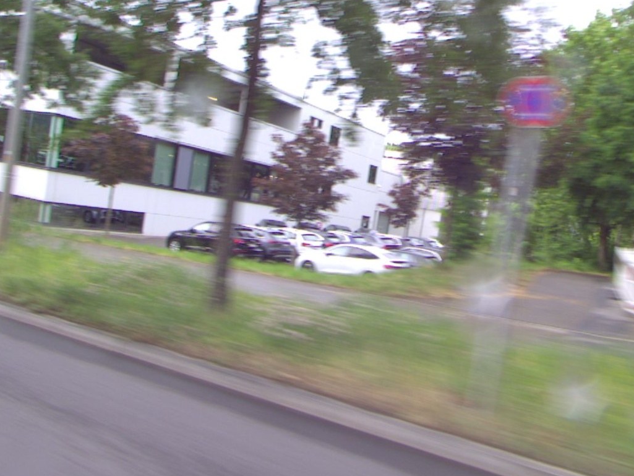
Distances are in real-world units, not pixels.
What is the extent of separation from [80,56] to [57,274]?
5.78 metres

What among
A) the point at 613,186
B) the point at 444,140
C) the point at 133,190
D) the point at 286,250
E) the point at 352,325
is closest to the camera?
the point at 352,325

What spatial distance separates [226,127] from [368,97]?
3331 centimetres

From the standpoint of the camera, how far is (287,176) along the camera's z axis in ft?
86.9

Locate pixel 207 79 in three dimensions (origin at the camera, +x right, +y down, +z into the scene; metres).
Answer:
(-1.77, -2.51, 10.37)

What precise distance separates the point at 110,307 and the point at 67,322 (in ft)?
2.47

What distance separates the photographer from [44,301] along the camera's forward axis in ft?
26.7

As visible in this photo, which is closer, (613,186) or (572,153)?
(613,186)

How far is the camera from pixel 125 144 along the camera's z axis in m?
23.1

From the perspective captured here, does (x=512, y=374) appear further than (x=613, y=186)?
No

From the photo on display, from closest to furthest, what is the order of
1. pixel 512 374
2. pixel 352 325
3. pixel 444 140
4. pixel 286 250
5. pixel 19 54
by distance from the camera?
pixel 512 374, pixel 352 325, pixel 19 54, pixel 444 140, pixel 286 250

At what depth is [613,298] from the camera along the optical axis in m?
13.1

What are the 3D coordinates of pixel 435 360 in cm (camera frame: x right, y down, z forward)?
(125, 123, 625)

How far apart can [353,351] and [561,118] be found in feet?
10.1

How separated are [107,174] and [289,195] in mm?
7198

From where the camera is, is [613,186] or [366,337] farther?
[613,186]

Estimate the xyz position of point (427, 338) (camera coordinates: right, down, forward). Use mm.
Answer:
(1209, 1053, 6566)

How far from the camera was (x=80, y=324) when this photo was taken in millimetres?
7650

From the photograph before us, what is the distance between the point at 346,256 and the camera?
75.2ft

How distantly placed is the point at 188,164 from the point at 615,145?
2426 centimetres

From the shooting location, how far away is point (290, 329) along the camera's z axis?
641cm

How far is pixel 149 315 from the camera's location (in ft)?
24.8

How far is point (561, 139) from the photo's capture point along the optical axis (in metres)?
20.9
